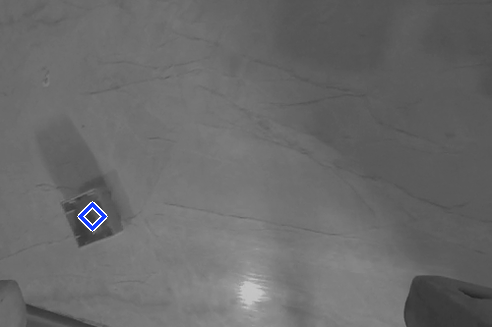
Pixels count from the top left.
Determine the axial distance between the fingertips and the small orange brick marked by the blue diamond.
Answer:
5.0 inches
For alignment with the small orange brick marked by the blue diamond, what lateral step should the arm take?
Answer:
Left by 2.9 inches
